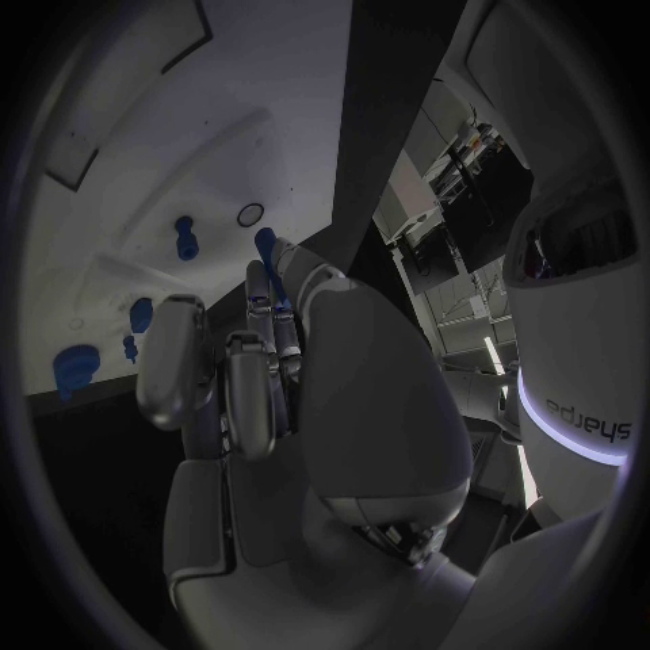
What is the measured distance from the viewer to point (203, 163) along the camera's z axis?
0.070 metres

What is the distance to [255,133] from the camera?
75 millimetres

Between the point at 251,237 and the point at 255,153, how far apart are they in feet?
0.249

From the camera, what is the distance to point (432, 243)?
130.7cm

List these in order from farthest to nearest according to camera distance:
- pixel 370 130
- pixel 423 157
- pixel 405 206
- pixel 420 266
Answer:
1. pixel 420 266
2. pixel 405 206
3. pixel 423 157
4. pixel 370 130

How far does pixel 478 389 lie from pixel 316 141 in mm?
483

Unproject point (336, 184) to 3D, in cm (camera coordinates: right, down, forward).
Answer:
(1.6, -11.5, 16.7)

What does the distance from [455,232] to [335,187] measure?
105.7 centimetres

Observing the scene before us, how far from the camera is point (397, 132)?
0.130 metres

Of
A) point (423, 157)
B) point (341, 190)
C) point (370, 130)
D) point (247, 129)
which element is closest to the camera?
point (247, 129)

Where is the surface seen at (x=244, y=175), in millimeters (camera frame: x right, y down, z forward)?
(-48, -75, 94)

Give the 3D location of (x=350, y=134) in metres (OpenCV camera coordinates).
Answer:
(0.023, -0.121, 0.114)

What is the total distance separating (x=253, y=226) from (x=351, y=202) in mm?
137

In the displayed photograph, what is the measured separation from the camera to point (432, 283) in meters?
1.397

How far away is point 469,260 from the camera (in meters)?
0.810

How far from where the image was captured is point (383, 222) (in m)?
1.344

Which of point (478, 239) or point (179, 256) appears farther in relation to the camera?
point (478, 239)

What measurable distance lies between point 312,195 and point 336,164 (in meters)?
0.034

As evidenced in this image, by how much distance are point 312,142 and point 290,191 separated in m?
0.040

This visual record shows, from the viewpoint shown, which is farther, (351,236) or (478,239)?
(478,239)

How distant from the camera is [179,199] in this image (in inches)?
3.01

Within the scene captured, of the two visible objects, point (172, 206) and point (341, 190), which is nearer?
point (172, 206)

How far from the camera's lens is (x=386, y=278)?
134.7 cm
